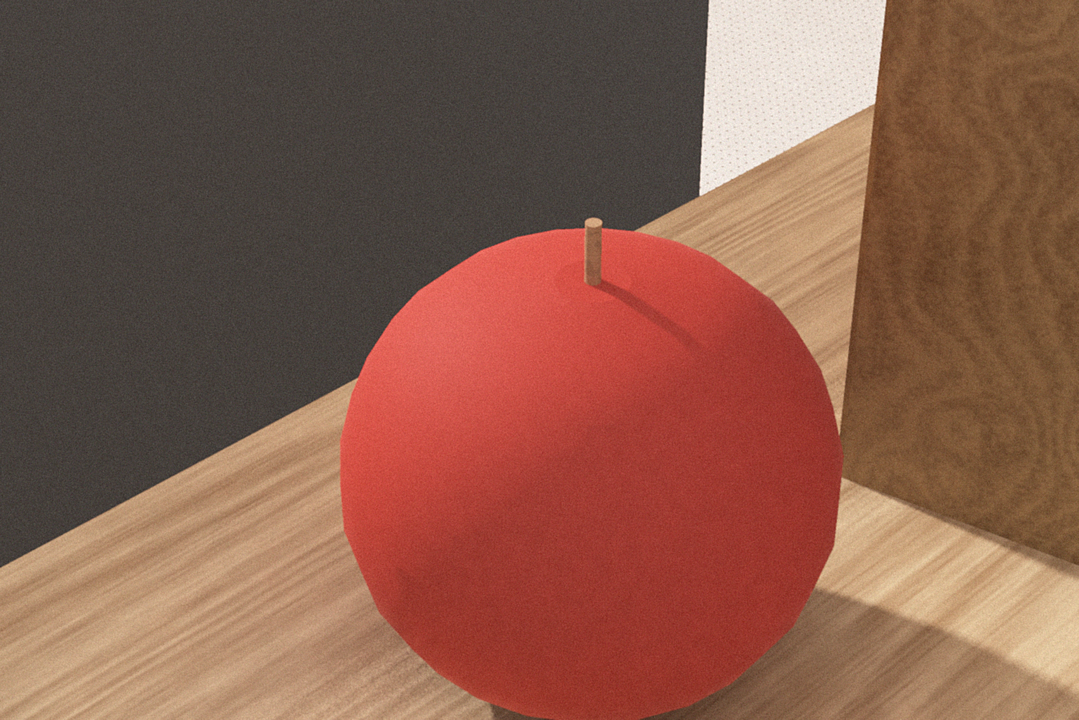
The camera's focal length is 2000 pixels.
Prompt: Tell me the distance between the camera and the spot at pixel (969,319).
Response: Around 33.9 cm

Prompt: For this image, determine the depth of the spot at pixel (507,460).
Response: Around 28.0 cm

Prompt: Tell me which of the spot at pixel (429,5) and the spot at pixel (1049,420) is more distant from the lens.
Response: The spot at pixel (429,5)

Prompt: What distance separates the spot at pixel (969,319) from the spot at pixel (217,83)?
Response: Around 39.5 cm

Prompt: Give an estimate of the distance between the spot at pixel (1049,420) and the spot at pixel (269,145).
Response: Around 41.9 cm

Prompt: Along the viewing direction, how far away is the spot at pixel (217,83)?
Response: Around 67.9 cm

Prompt: Could you estimate how far the spot at pixel (289,266) is from the camera?
Response: Around 74.1 cm

Prompt: Need depth of the spot at pixel (269,145) from the camera.
Response: Around 70.8 cm

